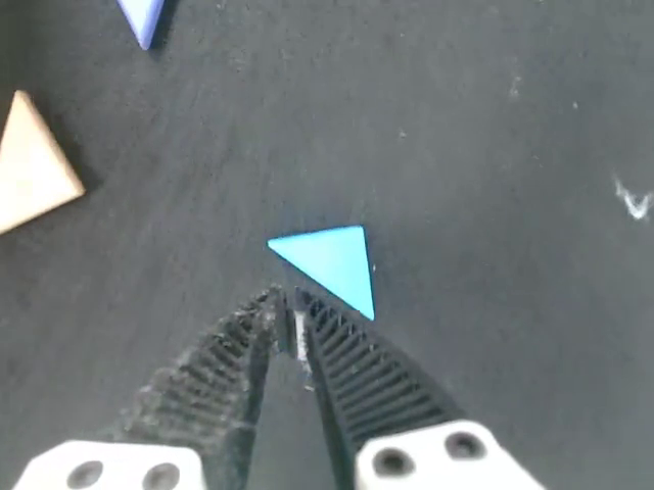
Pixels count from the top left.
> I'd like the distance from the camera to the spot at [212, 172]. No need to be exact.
The distance from the camera to the spot at [212, 172] is 7 in.
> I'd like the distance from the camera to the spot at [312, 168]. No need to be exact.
The distance from the camera to the spot at [312, 168] is 7 in.
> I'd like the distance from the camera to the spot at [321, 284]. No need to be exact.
The distance from the camera to the spot at [321, 284] is 7 in.
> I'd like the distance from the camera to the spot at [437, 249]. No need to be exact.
The distance from the camera to the spot at [437, 249] is 8 in.
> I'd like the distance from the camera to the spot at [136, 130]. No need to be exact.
The distance from the camera to the spot at [136, 130] is 6 in.
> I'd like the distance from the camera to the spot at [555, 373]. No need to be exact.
The distance from the camera to the spot at [555, 373] is 8 in.
